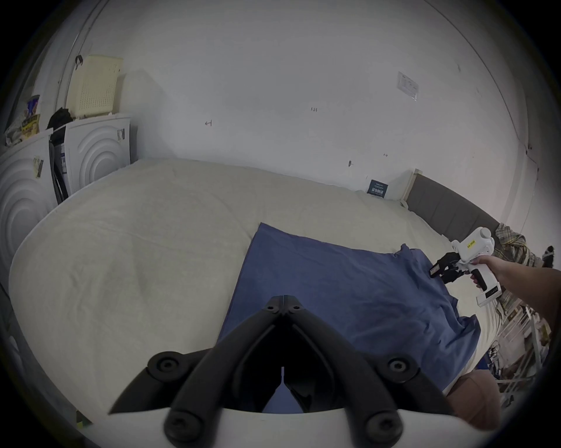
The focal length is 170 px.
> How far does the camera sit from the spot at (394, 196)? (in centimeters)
~117.8 cm
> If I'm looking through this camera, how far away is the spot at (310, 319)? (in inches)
~3.1 in
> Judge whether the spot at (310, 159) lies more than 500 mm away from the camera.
yep
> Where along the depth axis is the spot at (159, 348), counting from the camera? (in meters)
~0.140 m
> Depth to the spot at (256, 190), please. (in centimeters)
~64.4 cm
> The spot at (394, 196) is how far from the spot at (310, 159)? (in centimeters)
~79.7 cm
